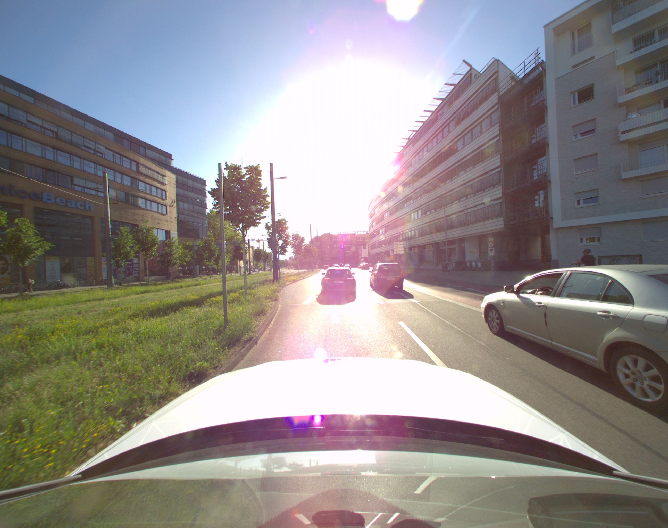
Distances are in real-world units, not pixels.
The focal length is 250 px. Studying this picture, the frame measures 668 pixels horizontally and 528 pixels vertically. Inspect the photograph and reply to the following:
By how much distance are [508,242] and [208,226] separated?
2939 inches

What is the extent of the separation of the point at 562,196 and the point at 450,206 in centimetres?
1421

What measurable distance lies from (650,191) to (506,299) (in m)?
23.7

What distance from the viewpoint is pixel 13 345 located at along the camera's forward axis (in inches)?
198

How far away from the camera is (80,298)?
14.7 m

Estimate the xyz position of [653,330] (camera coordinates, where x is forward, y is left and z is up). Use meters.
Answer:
(2.45, -3.09, -0.66)

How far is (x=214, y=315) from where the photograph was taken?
7159mm

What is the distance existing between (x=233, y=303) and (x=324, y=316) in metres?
4.25

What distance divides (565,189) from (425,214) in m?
21.4

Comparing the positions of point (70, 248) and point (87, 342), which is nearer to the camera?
point (87, 342)

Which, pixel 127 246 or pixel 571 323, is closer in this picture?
pixel 571 323

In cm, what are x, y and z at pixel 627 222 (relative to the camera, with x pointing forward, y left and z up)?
(1894, -2191, 298)

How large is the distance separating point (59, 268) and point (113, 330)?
43.0 metres

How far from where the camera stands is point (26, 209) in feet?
100

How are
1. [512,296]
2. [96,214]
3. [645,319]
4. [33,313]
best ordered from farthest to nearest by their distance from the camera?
[96,214]
[33,313]
[512,296]
[645,319]

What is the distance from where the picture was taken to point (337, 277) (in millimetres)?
12155

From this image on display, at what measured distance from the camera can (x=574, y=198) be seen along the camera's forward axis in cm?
2082

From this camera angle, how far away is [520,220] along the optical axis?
79.6 feet

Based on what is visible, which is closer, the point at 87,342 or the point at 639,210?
the point at 87,342

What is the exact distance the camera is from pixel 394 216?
5601cm

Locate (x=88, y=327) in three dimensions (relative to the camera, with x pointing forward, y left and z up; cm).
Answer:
(662, 663, -170)

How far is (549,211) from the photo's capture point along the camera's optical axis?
2295cm

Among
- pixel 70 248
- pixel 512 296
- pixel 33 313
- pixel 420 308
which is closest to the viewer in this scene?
pixel 512 296
